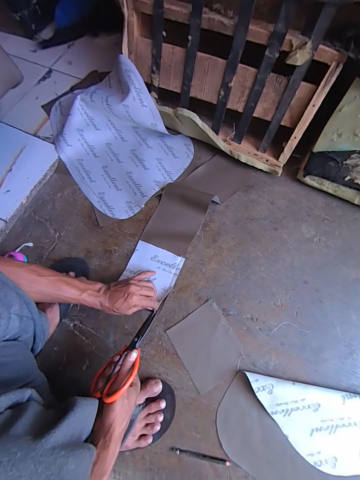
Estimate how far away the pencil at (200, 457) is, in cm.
45.0
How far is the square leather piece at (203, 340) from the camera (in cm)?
51.7
